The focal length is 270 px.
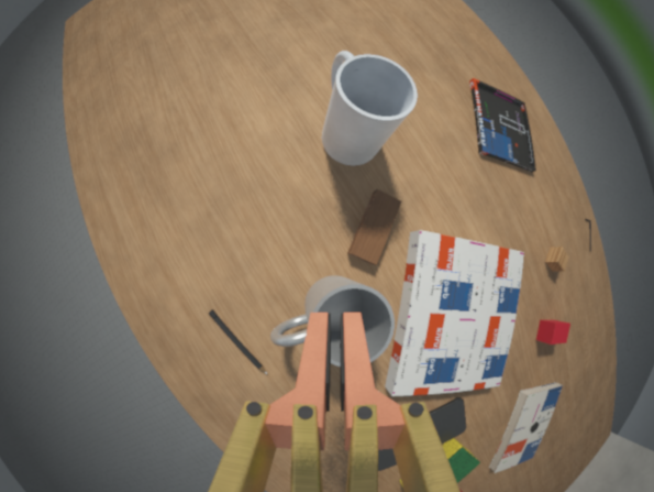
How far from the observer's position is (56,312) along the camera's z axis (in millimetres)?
911

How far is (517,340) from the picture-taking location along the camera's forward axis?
1.081 feet

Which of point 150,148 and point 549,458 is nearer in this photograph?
point 150,148

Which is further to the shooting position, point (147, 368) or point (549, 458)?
point (147, 368)

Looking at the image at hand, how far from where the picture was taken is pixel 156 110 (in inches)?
11.07

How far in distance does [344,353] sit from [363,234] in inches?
8.16

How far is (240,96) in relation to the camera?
0.296m

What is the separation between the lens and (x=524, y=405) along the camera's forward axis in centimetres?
30.8

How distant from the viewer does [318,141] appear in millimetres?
305

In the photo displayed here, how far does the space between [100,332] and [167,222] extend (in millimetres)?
1240

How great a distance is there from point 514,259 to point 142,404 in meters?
1.560

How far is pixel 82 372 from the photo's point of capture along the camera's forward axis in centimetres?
91.5

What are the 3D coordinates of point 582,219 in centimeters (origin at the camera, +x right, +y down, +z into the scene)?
(51.0, -5.4, 36.4)

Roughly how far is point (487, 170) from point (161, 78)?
494 mm

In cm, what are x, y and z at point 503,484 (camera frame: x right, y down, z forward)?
(37.9, 51.9, 32.3)

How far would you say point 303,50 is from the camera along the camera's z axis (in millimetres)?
309
